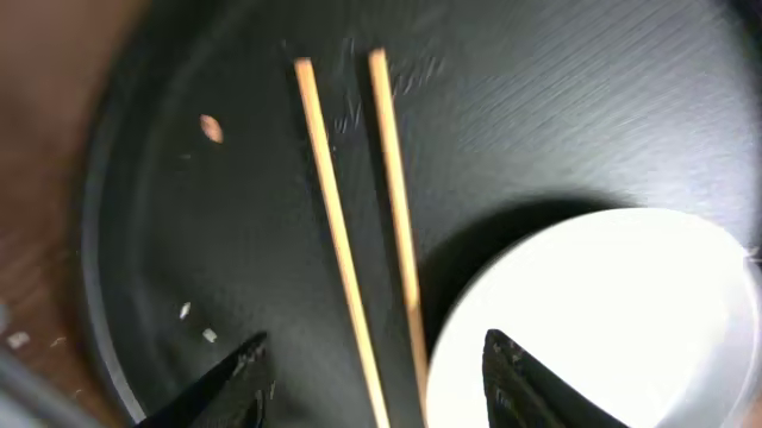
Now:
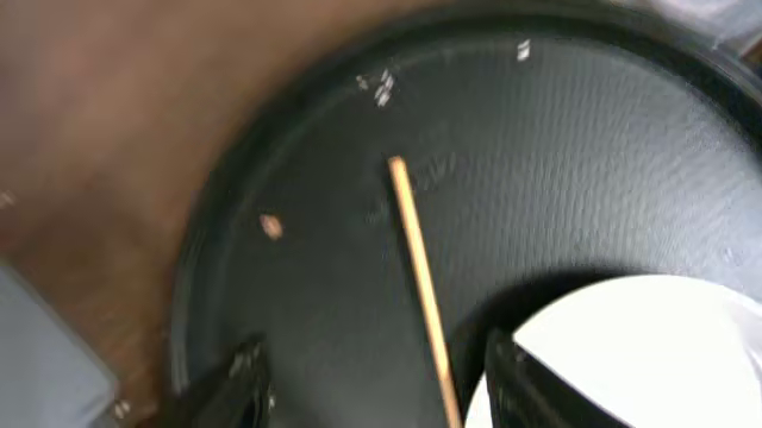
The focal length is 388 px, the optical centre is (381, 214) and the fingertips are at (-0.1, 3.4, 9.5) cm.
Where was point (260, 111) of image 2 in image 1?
out of view
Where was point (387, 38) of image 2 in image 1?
out of view
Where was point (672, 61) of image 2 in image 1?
out of view
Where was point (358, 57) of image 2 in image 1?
out of view
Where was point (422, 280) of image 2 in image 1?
[397, 203]
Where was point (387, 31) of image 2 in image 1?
out of view
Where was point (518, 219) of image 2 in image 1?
[509, 138]
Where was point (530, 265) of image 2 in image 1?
[516, 191]
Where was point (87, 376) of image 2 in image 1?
out of view
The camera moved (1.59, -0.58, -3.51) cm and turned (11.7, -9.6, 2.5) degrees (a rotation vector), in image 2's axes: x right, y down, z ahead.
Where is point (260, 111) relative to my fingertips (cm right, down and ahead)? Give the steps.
Match in image 1: out of view, so can't triangulate
Depth by eye ≈ 19.6 cm
Right of the camera = (x − centre x) × depth ÷ focal length = (260 − 381) × 19.6 ÷ 388 = -6.1 cm
Down from the camera = (y − centre y) × depth ÷ focal length = (111 − 214) × 19.6 ÷ 388 = -5.2 cm
Offset = (right, down, depth) − fingertips = (-6.1, -5.2, 19.6) − (-0.1, 3.4, 9.5) = (-6.0, -8.6, 10.1) cm
Would closing now pinch that exact spot? no
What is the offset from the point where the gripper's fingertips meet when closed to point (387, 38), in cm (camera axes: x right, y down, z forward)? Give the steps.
Match in image 1: out of view, so can't triangulate
Depth by eye ≈ 19.7 cm
Right of the camera = (x − centre x) × depth ÷ focal length = (387 − 381) × 19.7 ÷ 388 = 0.3 cm
Down from the camera = (y − centre y) × depth ÷ focal length = (38 − 214) × 19.7 ÷ 388 = -8.9 cm
Offset = (right, down, depth) − fingertips = (0.3, -8.9, 19.7) − (-0.1, 3.4, 9.5) = (0.4, -12.3, 10.2) cm
Would closing now pinch that exact spot? no
